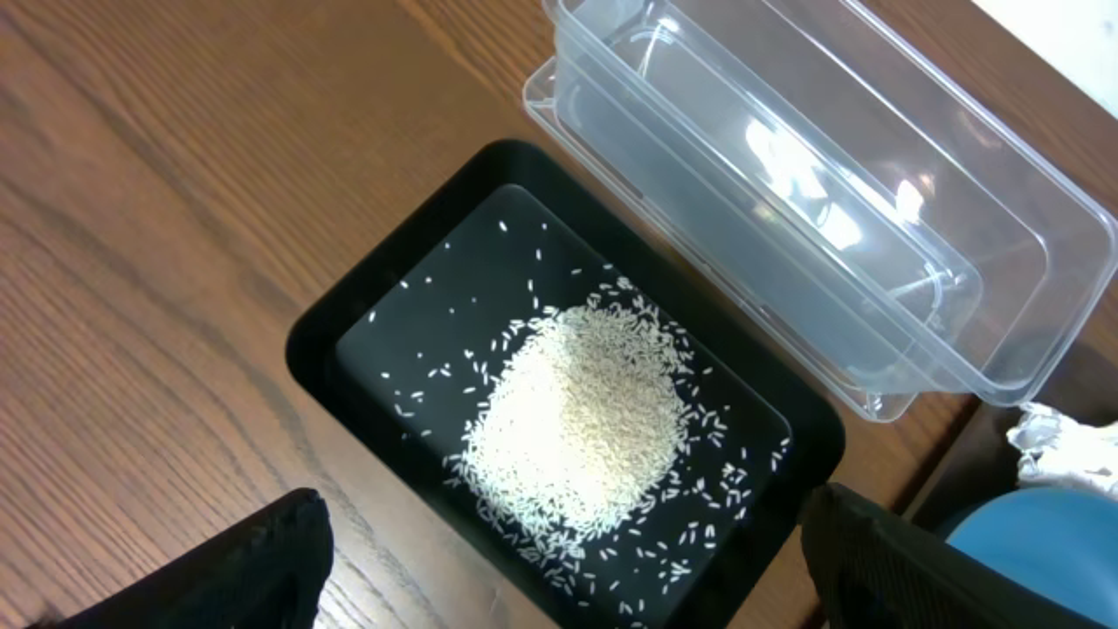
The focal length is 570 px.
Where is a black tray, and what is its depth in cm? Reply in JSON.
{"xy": [510, 191], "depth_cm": 36.8}
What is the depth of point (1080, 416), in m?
0.38
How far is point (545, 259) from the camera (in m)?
0.36
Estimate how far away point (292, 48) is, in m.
0.38
